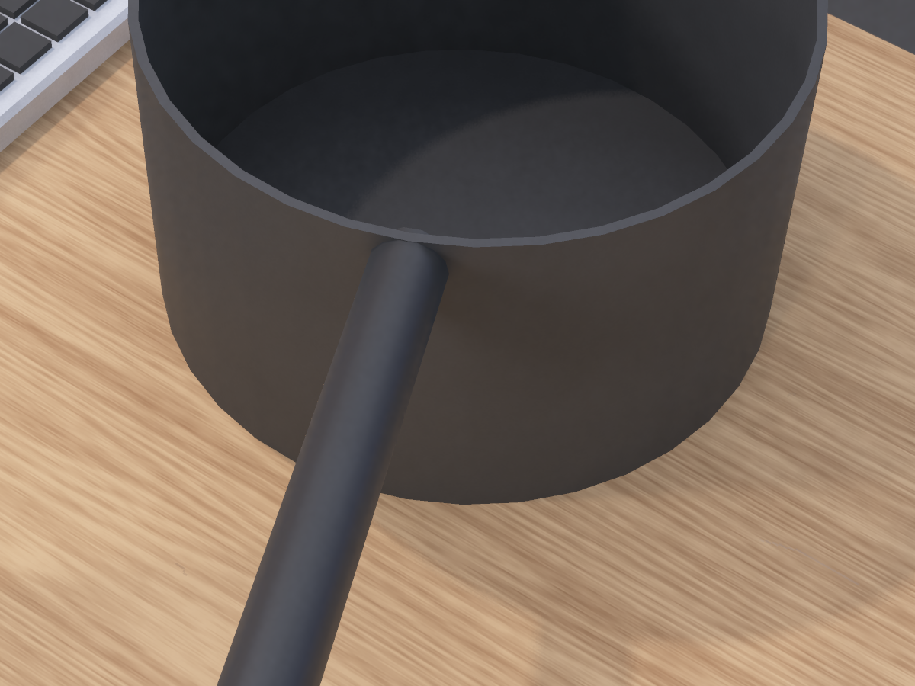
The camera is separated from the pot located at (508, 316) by 730 mm.
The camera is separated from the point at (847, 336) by 843 mm.
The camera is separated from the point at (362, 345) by 673 mm.
